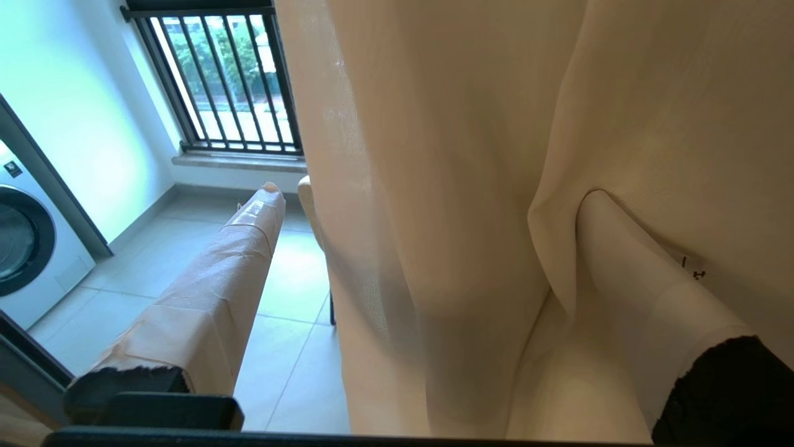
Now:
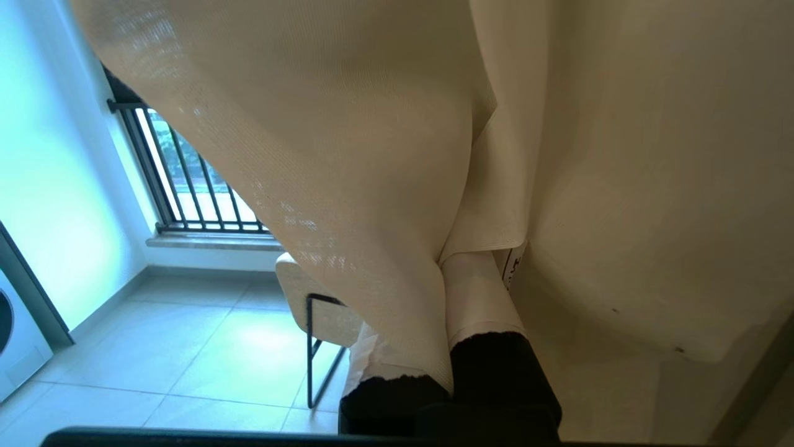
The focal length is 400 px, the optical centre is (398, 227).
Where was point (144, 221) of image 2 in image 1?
[168, 139]
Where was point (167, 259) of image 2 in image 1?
[194, 177]
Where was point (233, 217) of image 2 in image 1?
[256, 137]
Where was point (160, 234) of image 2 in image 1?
[185, 153]
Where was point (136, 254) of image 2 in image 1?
[163, 172]
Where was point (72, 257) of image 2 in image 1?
[103, 174]
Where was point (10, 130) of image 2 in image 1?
[26, 39]
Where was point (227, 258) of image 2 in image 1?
[252, 179]
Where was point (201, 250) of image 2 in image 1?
[225, 170]
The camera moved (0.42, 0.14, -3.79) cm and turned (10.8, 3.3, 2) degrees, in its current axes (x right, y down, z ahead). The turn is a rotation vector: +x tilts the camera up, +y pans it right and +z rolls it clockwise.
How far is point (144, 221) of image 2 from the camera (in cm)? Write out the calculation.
Match in image 1: (168, 139)
Lens distortion: small
With the camera's turn undone = (168, 139) rotated by (-10.8, -3.3, -2) degrees = (140, 223)
Shift in x = 140 - 144 = -4 px, too small to triangulate
Depth: about 243.9 cm
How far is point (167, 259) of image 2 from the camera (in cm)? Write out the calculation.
Match in image 1: (194, 177)
Lens distortion: small
With the camera's turn undone = (194, 177) rotated by (-10.8, -3.3, -2) degrees = (165, 260)
Shift in x = 165 - 167 = -2 px, too small to triangulate
Depth: about 257.5 cm
